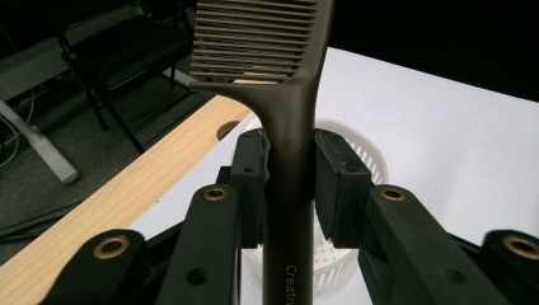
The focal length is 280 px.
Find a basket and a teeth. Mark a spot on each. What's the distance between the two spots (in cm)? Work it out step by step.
Basket: at (333, 270), depth ~ 17.8 cm
Teeth: at (252, 32), depth ~ 10.1 cm
Offset across the image ~ 12.9 cm
Depth offset = 17.8 - 10.1 = 7.7 cm
Total distance = sqrt(offset across the image**2 + depth offset**2) = sqrt(12.9**2 + 7.7**2) = 15.0 cm
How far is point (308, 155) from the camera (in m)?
0.101
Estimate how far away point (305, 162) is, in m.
0.101
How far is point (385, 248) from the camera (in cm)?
6.4
